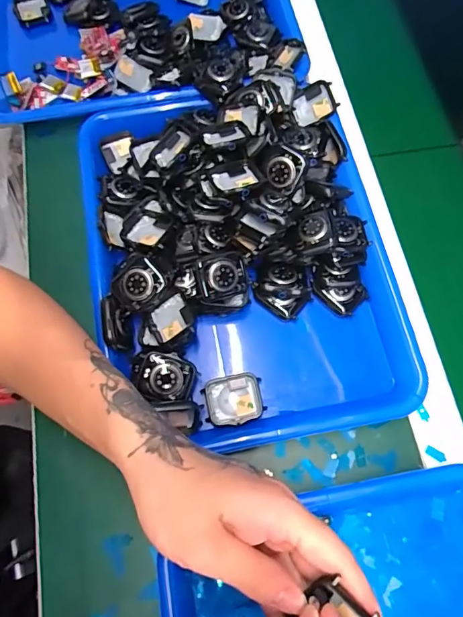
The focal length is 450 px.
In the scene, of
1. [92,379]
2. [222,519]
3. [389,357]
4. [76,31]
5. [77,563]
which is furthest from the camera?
[76,31]

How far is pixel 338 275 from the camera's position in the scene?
1.272ft

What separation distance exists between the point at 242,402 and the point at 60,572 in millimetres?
181

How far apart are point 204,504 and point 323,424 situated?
14.3 centimetres

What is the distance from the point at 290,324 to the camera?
1.281 feet

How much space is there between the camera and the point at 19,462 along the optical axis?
17.77 inches

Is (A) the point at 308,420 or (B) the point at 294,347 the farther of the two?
(B) the point at 294,347

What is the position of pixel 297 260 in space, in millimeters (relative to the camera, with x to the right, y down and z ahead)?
(57, -42, 391)

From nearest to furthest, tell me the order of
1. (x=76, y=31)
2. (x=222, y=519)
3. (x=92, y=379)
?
(x=222, y=519) → (x=92, y=379) → (x=76, y=31)

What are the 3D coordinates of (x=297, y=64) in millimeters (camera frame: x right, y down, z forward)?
(66, -245, 453)

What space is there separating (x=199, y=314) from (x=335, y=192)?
15.9 centimetres

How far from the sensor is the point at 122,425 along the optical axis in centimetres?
25.9

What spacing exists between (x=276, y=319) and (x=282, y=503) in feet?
0.619

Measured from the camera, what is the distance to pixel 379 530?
33.3 cm

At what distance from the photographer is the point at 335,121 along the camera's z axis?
1.404 ft

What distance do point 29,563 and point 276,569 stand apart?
0.272 metres

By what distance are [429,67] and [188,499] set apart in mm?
845

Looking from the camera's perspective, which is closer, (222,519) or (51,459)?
(222,519)

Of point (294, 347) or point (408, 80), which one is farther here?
point (408, 80)

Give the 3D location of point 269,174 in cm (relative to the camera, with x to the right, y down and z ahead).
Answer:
(3.2, -11.4, 38.2)

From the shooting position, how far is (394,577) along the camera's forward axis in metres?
0.322

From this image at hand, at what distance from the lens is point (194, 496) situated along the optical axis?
22.8 centimetres

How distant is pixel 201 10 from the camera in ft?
1.610
